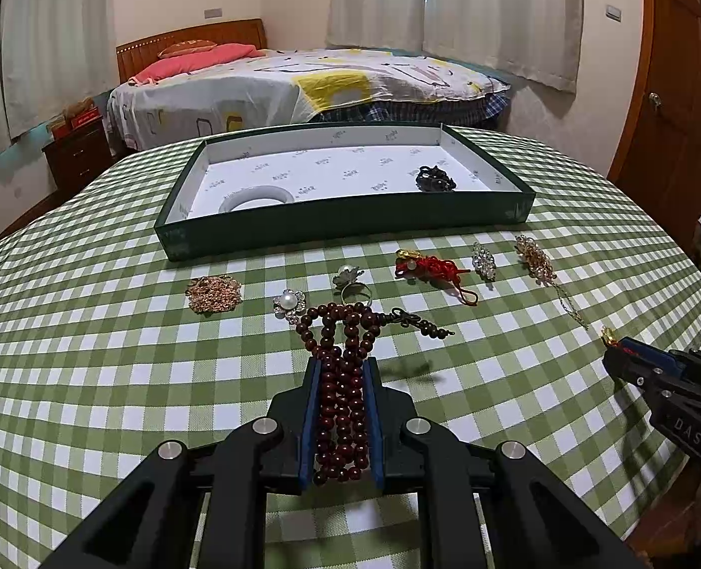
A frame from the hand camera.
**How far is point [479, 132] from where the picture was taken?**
around 558 mm

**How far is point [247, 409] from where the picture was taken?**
around 140 mm

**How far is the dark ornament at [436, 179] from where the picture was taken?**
around 288 mm

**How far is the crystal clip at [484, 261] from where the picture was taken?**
around 218 mm

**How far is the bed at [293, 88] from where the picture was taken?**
around 516 mm

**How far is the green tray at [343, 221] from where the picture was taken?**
around 230 mm

